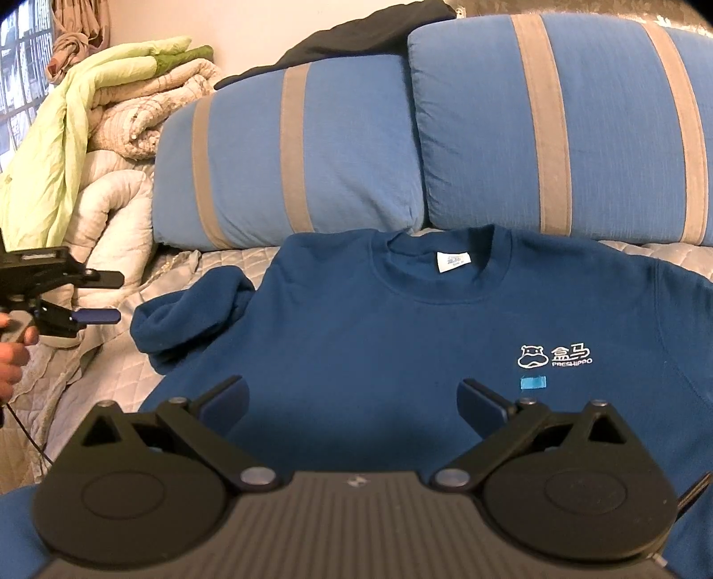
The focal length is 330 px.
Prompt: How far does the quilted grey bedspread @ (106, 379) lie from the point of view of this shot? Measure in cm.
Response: 37.0 centimetres or so.

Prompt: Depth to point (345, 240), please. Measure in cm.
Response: Around 41.3 centimetres.

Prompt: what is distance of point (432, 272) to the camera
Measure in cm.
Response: 36.9 centimetres or so.

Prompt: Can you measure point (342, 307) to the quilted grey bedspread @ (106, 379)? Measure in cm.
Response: Best guess: 35.4 centimetres.

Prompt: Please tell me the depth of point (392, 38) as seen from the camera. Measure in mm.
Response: Somewhere near 385 millimetres.

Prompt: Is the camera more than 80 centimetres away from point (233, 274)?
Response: no

